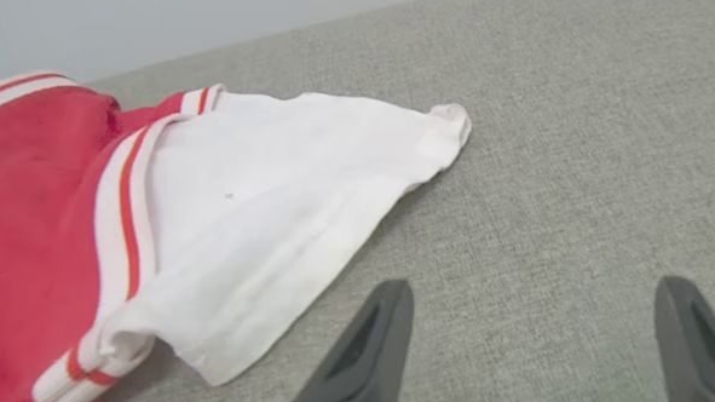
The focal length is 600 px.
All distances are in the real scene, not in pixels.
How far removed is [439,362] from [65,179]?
6.16 inches

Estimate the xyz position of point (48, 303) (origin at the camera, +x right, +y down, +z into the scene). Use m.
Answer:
(-0.092, 0.032, 0.213)

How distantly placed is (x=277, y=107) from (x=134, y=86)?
0.420 feet

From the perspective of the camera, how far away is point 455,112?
23.6 cm

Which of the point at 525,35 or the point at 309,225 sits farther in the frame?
the point at 525,35

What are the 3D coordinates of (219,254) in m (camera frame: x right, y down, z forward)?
(-0.040, 0.016, 0.198)

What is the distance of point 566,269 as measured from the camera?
0.594 feet

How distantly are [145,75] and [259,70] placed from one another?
7.4cm

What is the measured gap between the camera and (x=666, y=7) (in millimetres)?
288

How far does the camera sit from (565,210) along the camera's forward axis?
0.199m

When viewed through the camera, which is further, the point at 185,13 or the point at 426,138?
the point at 185,13

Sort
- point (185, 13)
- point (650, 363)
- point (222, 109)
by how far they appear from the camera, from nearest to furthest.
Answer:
point (650, 363) < point (222, 109) < point (185, 13)

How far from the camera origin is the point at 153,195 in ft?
0.789

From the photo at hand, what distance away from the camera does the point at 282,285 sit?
197mm

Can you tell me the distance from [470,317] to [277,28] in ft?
1.377

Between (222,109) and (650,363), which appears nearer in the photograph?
(650,363)

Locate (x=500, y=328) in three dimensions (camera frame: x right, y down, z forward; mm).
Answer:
(42, 38, 173)

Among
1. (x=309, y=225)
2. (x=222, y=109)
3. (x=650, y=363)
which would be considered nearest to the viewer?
(x=650, y=363)

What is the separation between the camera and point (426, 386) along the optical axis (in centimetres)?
16.8

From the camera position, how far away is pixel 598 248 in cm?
18.3

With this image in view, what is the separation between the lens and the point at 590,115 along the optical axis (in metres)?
0.233

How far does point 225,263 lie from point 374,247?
0.152 feet

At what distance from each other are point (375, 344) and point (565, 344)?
9.1 cm
